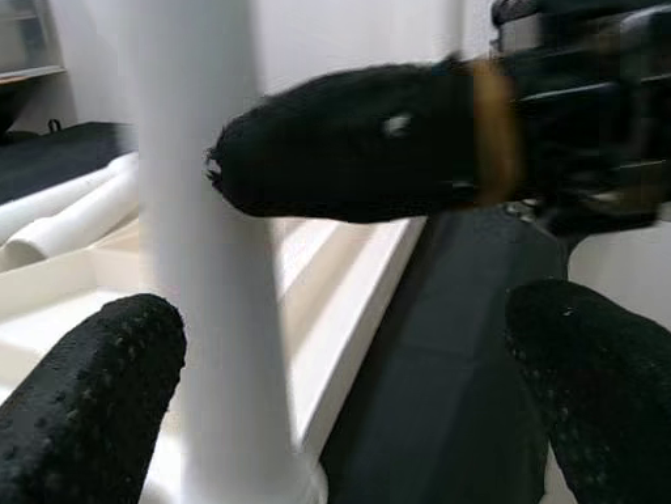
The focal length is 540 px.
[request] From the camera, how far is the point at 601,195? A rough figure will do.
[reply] 5 inches
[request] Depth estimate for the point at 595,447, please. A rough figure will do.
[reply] 3 inches
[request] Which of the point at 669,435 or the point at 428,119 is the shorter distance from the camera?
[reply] The point at 669,435
